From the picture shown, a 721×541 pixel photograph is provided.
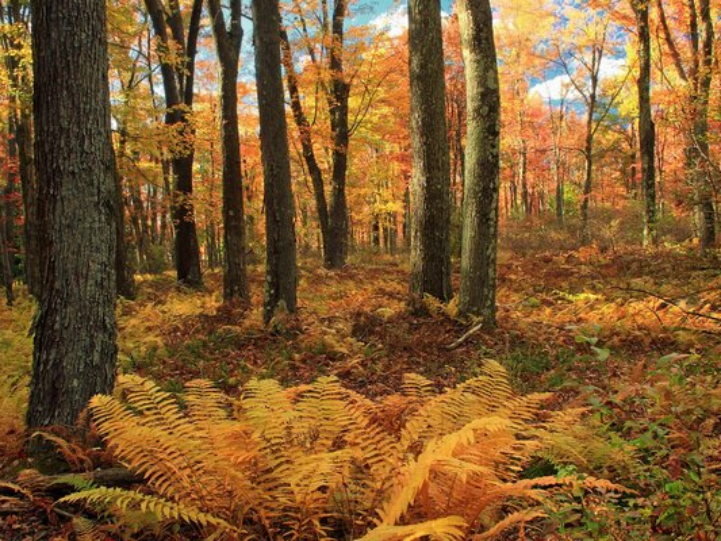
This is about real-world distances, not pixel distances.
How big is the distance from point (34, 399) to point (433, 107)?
6145 millimetres

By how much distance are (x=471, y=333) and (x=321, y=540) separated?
16.2ft

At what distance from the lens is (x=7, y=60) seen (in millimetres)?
11226

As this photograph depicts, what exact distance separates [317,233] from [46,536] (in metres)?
35.8

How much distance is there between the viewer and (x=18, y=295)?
1297 cm

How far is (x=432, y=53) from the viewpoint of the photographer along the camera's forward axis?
286 inches

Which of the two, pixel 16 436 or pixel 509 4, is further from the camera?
pixel 509 4

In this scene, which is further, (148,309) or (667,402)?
(148,309)

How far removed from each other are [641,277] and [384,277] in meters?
6.15

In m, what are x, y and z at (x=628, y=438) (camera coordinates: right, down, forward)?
(1.85, 1.16, 3.40)

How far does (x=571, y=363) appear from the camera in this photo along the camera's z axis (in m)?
5.86

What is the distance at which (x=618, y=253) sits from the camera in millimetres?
13648

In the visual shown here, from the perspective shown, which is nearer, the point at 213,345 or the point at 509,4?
the point at 213,345

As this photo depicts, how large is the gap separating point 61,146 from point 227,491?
2689 millimetres

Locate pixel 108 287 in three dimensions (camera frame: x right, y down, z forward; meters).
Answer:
(-1.92, 0.13, 3.71)

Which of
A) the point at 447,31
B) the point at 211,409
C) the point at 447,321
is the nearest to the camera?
the point at 211,409

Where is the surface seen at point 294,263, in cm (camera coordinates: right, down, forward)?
(-109, -12, 804)

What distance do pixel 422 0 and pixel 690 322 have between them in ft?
19.8

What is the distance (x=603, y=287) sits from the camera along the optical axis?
9483 millimetres

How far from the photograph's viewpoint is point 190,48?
12.9 m

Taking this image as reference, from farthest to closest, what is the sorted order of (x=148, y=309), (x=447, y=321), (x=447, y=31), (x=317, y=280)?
1. (x=447, y=31)
2. (x=317, y=280)
3. (x=148, y=309)
4. (x=447, y=321)

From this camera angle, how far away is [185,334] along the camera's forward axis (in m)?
8.05

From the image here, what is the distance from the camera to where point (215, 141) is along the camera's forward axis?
13.5m
